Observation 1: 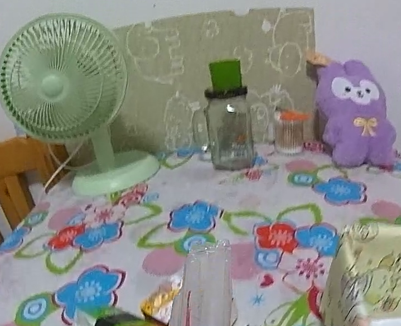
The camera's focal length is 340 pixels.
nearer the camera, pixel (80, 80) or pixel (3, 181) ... pixel (80, 80)
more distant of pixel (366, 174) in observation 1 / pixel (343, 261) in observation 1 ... pixel (366, 174) in observation 1
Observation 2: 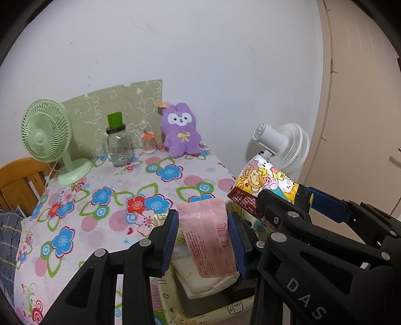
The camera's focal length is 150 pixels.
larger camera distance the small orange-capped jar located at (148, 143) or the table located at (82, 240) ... the small orange-capped jar
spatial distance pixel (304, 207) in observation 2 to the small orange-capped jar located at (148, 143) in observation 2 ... 55.5 centimetres
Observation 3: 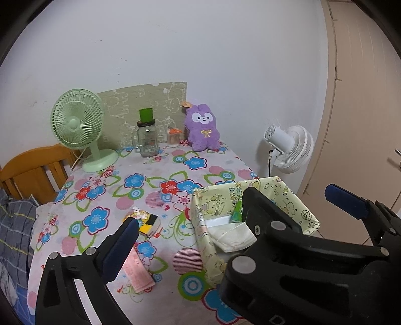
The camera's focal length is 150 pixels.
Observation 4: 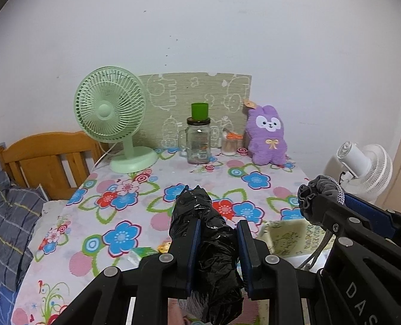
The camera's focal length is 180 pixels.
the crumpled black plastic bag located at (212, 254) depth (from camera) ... 9.1 centimetres
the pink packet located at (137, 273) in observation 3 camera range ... 21.6 centimetres
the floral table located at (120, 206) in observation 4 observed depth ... 40.8 centimetres
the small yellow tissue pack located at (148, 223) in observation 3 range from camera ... 29.8 centimetres
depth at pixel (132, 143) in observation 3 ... 67.3 centimetres
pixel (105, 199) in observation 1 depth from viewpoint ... 56.9 centimetres
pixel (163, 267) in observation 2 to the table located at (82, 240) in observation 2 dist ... 32.2 centimetres
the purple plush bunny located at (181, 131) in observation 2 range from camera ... 53.3 centimetres
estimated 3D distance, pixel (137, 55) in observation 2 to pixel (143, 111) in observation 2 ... 24.1 centimetres
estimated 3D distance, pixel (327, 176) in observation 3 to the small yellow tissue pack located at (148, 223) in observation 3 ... 128.8 centimetres
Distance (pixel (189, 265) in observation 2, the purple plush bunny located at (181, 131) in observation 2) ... 44.5 centimetres
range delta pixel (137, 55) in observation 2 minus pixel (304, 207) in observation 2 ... 31.0 centimetres
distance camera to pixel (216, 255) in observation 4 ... 8.9 centimetres
